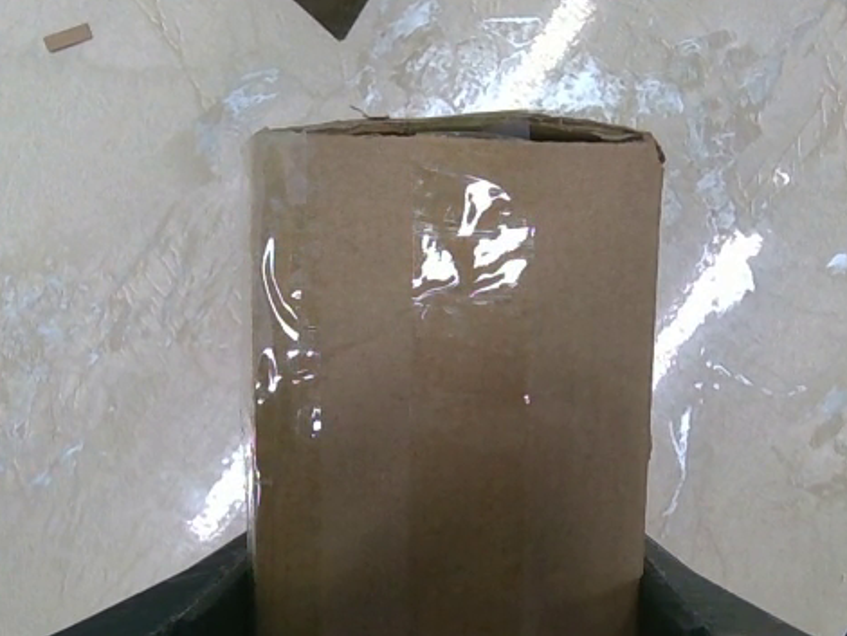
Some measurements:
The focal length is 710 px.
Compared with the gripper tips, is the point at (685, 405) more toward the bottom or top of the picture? top
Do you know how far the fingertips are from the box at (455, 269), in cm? 6.4
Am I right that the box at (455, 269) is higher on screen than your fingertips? yes
